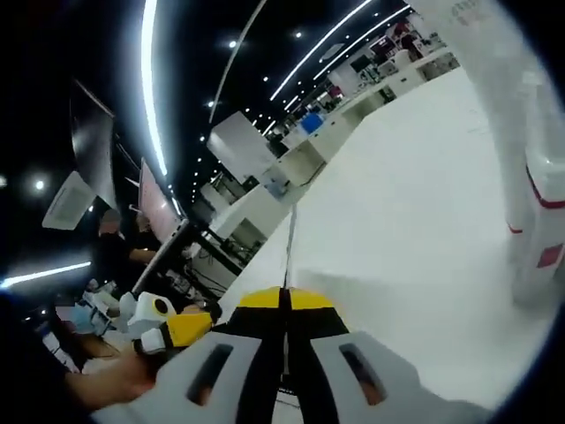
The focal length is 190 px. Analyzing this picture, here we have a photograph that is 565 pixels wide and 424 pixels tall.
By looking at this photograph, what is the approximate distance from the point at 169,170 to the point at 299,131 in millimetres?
3590

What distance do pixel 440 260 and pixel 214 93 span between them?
420.0 cm

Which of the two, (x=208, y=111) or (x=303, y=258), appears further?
(x=208, y=111)

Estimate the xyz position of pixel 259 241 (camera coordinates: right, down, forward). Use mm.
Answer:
(-287, 380, 2021)

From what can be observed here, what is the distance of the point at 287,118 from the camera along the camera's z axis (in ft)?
17.037

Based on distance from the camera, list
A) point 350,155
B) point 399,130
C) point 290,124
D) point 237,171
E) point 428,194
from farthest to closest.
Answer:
point 290,124 > point 237,171 > point 350,155 > point 399,130 > point 428,194

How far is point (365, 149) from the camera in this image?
44.3 centimetres

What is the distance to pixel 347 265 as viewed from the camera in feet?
0.655

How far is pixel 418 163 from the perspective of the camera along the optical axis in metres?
0.227

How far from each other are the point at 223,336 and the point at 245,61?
13.703 ft

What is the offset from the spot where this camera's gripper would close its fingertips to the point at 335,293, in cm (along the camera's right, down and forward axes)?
(4.1, 3.7, 5.1)

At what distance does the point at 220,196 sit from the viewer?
17.291 ft

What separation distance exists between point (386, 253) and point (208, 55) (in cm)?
335.7

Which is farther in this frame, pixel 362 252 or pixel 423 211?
pixel 362 252

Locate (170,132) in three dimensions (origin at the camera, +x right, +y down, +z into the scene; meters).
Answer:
(-2.391, -1.539, 3.116)

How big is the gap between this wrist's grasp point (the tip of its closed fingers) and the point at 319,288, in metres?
0.091

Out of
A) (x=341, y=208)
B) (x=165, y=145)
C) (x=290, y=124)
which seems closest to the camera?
(x=341, y=208)

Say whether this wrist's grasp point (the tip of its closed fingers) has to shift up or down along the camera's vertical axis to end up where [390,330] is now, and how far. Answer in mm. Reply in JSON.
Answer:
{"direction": "down", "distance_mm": 39}

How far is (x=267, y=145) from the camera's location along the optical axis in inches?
145.36

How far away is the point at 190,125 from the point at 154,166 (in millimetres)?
1250

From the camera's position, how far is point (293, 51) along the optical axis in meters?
3.400

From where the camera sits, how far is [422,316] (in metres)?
0.090

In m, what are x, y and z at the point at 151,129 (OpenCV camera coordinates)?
(-2.167, -1.250, 2.231)

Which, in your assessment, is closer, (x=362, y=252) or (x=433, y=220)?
(x=433, y=220)

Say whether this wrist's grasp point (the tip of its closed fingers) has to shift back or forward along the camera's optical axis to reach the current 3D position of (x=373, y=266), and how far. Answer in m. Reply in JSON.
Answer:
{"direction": "forward", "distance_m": 0.041}

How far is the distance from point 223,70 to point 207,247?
11.360ft

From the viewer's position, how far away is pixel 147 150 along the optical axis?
283.5cm
